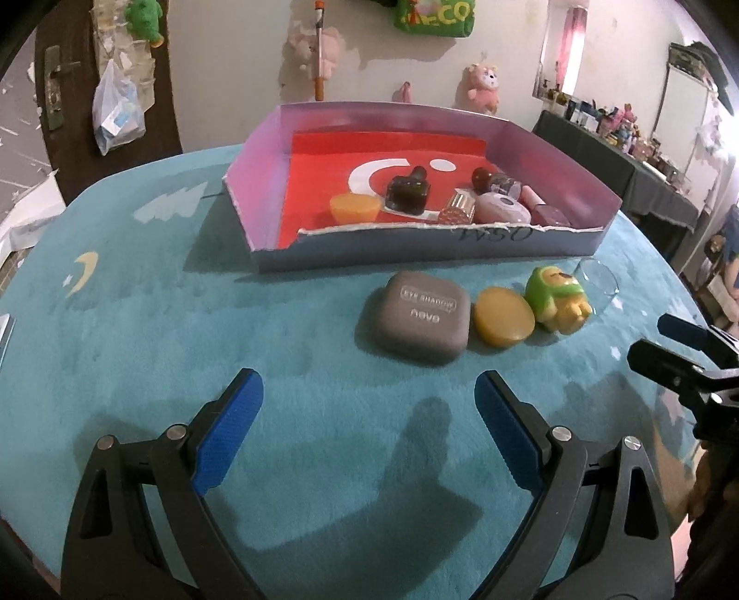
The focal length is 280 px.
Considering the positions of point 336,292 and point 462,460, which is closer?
point 462,460

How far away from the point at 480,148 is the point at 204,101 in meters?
1.236

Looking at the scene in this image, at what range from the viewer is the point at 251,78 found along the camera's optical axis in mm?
878

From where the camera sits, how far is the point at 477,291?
0.175 meters

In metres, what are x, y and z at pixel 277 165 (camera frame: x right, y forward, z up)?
(-0.091, 0.260, 0.132)

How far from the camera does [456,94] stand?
1038mm

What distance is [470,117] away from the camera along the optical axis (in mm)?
305

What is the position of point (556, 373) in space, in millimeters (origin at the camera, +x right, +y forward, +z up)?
(111, 136, -46)

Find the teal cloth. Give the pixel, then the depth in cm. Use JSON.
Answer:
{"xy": [139, 333], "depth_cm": 13.6}

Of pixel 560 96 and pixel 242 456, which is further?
pixel 560 96

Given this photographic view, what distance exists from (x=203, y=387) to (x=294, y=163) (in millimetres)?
256

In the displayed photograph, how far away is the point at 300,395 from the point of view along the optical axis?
0.124 metres

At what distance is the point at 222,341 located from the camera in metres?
0.140

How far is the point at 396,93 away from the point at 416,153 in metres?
1.002

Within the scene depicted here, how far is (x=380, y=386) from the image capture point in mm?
130

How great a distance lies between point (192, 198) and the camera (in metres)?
0.243

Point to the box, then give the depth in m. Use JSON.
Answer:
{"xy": [416, 249], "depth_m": 0.173}

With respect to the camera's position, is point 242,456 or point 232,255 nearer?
point 242,456

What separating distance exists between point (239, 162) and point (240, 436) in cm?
14.5
